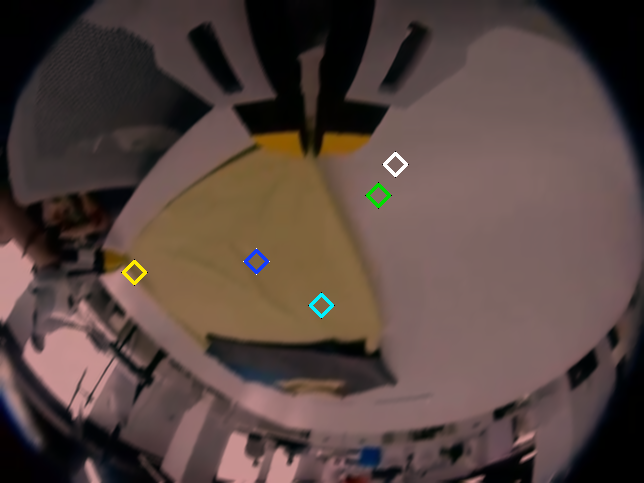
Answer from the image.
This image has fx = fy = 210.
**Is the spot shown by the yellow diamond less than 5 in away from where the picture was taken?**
No.

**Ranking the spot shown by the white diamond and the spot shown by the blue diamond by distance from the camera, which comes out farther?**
The spot shown by the blue diamond.

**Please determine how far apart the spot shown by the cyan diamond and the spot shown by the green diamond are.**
4.8 in.

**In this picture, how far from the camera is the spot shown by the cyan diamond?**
8.2 in.

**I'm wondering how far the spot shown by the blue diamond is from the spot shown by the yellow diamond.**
10.6 in.

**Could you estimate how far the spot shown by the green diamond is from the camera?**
5.5 in.

